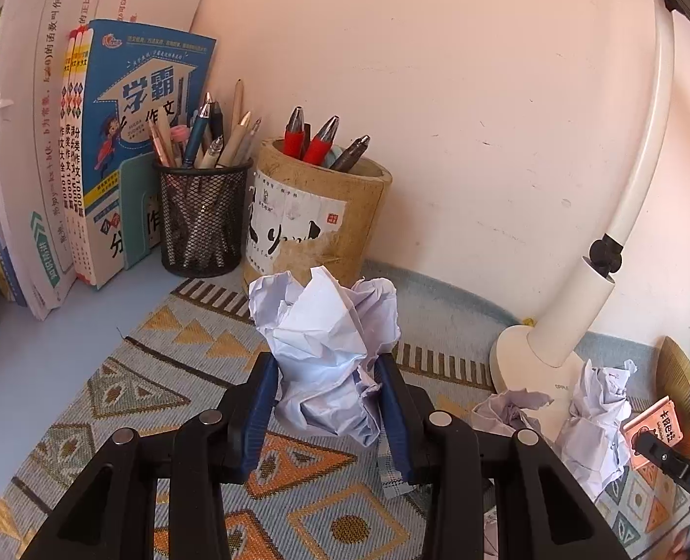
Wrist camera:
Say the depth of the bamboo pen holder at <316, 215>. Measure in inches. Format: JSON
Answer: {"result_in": 7.0}
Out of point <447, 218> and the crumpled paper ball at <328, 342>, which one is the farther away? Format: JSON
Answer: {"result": "point <447, 218>"}
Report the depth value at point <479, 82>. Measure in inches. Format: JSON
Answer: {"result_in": 8.1}
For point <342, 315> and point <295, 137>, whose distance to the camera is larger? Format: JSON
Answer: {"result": "point <295, 137>"}
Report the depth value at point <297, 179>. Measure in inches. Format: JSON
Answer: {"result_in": 6.6}
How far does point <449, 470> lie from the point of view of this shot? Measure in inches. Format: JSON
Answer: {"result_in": 2.1}
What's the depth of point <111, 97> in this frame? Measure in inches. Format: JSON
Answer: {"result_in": 5.2}
